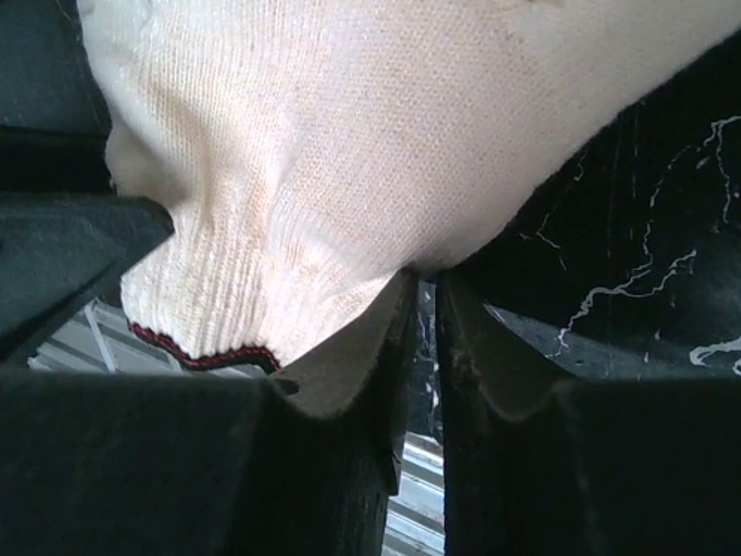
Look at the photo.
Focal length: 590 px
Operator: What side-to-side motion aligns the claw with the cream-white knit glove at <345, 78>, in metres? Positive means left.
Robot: +0.017
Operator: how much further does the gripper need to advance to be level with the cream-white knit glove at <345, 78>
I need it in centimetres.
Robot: 1.6
